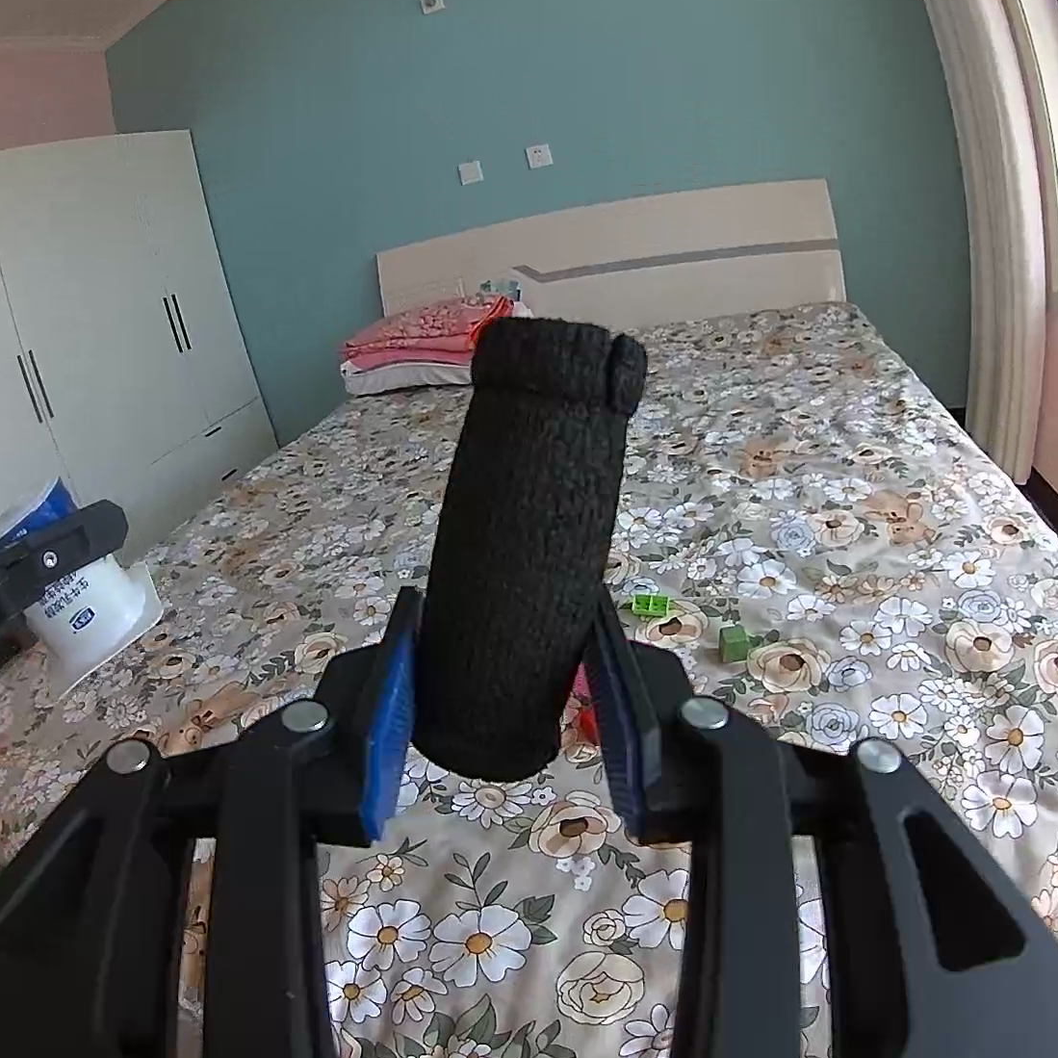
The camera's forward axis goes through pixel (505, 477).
I need the 3D location of the black foam tube in the camera's coordinate frame (x right, y down, z forward). What is it in m?
(0.005, 0.006, 0.098)
